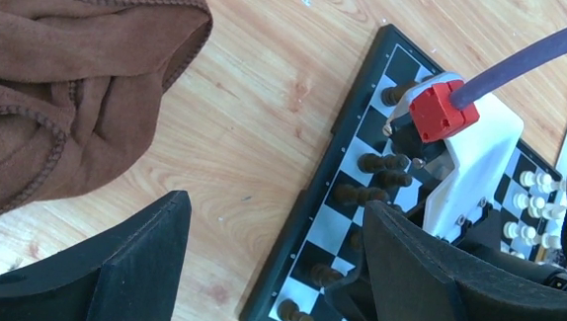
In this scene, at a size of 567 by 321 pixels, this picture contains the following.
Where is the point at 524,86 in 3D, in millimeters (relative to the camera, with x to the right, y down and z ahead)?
(270, -83, 477)

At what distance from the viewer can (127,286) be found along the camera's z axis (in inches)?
3.55

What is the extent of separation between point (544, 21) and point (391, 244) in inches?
19.99

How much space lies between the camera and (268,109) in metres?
0.341

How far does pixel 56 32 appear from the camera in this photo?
0.236 meters

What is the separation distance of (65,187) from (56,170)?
23mm

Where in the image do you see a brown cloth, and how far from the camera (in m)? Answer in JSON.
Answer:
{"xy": [0, 91], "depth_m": 0.220}

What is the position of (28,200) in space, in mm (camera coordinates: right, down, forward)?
(-146, 23, 239)

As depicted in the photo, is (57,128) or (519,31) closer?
(57,128)

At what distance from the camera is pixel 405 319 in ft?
0.327

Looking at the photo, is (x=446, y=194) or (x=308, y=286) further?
(x=308, y=286)

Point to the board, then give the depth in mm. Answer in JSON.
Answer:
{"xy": [335, 220], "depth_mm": 348}

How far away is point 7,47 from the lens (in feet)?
0.763

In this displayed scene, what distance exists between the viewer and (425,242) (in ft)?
0.334

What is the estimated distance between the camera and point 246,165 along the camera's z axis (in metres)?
0.332

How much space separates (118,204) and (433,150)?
8.33 inches

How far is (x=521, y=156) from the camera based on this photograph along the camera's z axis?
1.476 feet

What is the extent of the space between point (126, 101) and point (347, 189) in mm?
178

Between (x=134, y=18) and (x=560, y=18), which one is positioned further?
(x=560, y=18)
